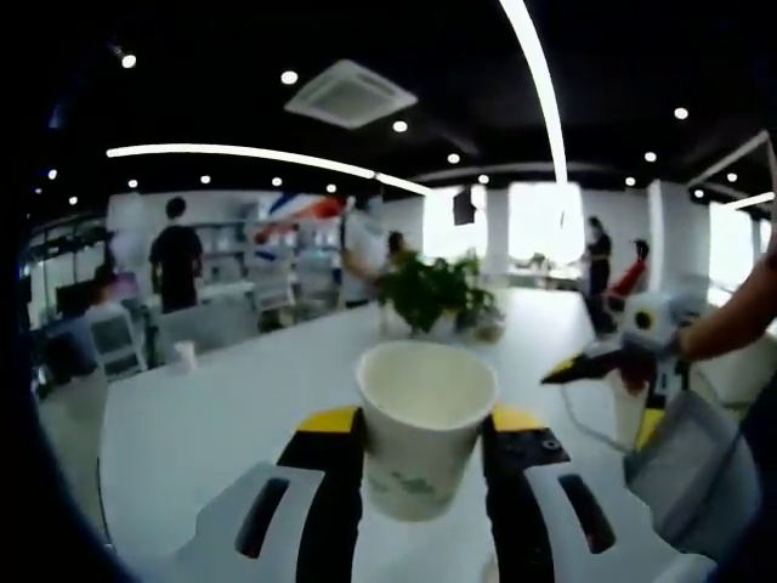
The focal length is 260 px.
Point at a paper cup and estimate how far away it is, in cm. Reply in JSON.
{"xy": [430, 394], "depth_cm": 13.7}
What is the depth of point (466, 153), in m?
4.117
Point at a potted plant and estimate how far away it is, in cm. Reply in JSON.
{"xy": [438, 292], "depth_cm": 74.8}
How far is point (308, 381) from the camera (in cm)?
59.3
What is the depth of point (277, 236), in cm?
463.6
